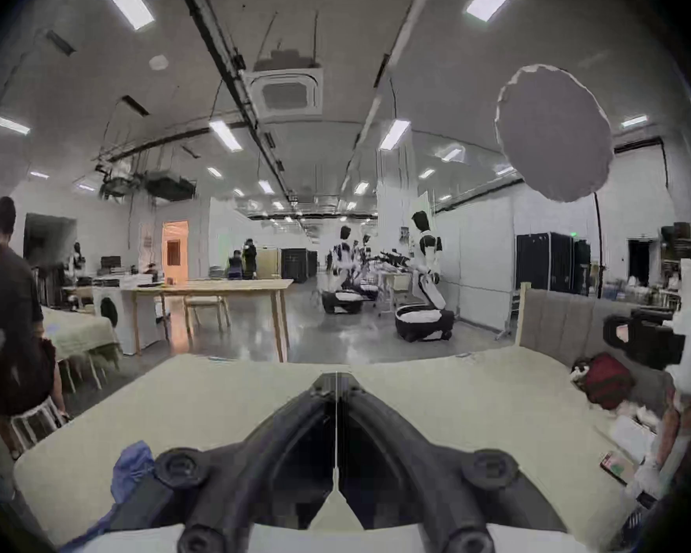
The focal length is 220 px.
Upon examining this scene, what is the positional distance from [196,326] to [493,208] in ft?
15.197

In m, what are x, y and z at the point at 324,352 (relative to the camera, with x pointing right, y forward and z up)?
(-0.224, 2.307, -0.818)

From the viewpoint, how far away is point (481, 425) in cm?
49.8

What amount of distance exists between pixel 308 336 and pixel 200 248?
5.251 meters

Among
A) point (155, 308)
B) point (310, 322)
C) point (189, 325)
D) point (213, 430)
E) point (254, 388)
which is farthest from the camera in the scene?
point (310, 322)

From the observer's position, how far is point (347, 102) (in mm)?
4489

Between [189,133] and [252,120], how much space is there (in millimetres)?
1389

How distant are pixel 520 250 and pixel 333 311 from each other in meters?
3.892

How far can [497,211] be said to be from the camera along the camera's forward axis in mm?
2409

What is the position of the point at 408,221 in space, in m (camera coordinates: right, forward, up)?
(1.726, 5.862, 1.510)

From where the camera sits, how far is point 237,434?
1.603 ft

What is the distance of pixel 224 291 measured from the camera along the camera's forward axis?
163.3 cm

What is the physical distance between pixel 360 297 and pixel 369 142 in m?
5.169

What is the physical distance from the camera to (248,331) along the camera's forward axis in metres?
2.884

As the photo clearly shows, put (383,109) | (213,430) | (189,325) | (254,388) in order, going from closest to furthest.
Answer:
(213,430) → (254,388) → (189,325) → (383,109)

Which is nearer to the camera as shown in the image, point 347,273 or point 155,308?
point 155,308

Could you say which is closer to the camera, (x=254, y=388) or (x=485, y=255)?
(x=254, y=388)

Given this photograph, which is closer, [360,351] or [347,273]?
[360,351]

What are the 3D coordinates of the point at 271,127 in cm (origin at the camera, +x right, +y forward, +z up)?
(-214.6, 541.3, 442.1)

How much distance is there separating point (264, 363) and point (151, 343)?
2.166 m

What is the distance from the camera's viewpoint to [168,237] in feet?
19.056

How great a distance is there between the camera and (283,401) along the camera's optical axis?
692mm

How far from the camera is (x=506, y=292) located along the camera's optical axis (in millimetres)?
2368
